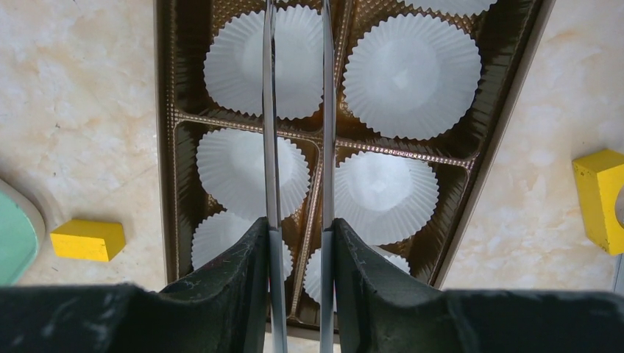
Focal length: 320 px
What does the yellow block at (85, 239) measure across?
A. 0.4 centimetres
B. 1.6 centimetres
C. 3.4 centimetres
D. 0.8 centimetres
C
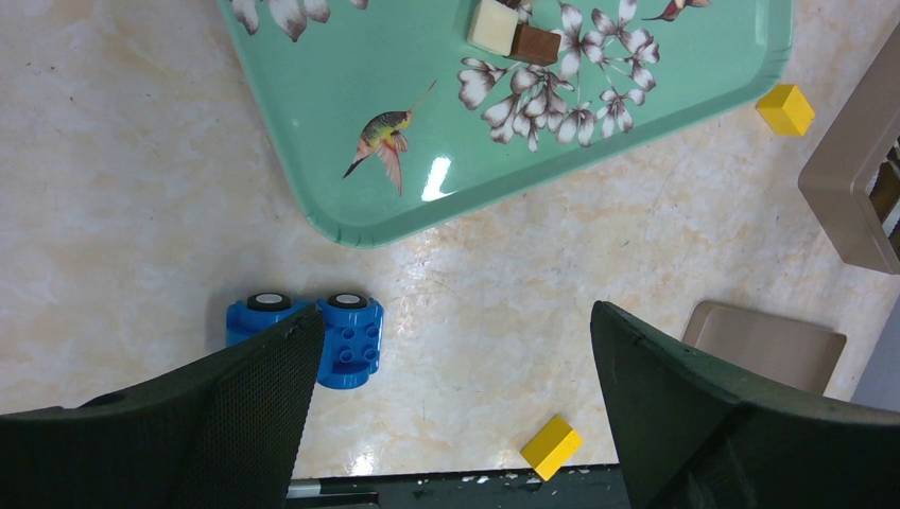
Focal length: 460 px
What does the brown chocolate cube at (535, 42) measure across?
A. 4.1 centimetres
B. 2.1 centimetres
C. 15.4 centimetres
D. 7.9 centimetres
B
